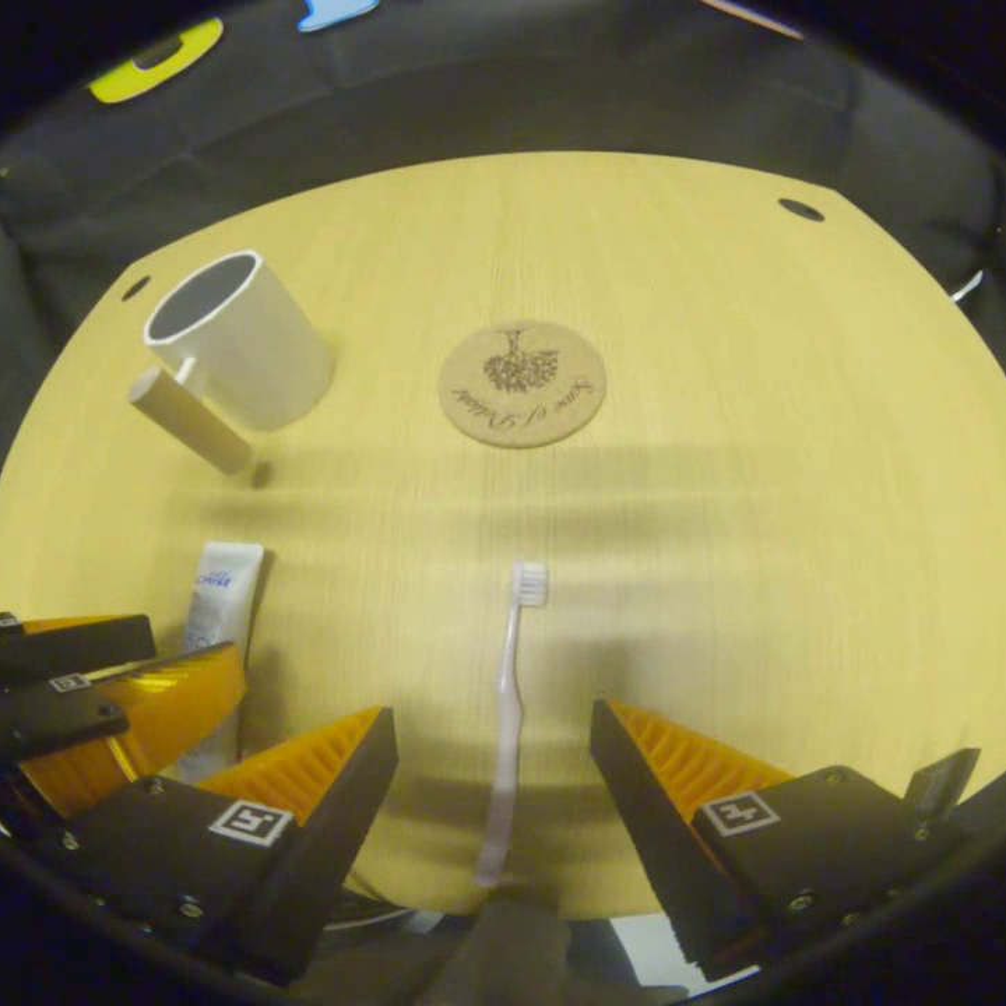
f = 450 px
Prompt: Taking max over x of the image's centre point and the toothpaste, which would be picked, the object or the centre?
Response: the centre

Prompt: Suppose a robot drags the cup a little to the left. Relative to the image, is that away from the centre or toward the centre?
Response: away from the centre

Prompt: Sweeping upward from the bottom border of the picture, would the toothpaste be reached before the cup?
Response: yes

